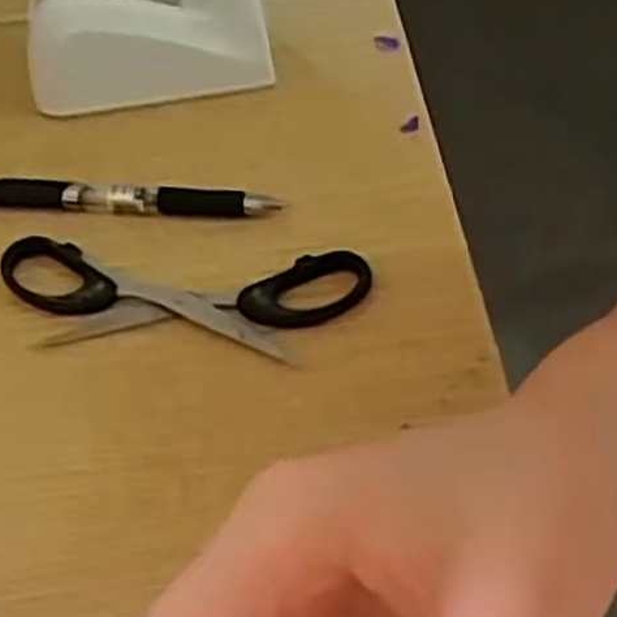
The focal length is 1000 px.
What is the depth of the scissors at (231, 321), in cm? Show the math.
Edges: (0, 274), (371, 290)
Actual size across the line of sight ≈ 15.1 cm
Apparent size = √((371 - 0)² + (290 - 274)²) = 371 px
Distance = focal length · actual size / apparent size = 1000 · 15.1 / 371 = 40.7 cm
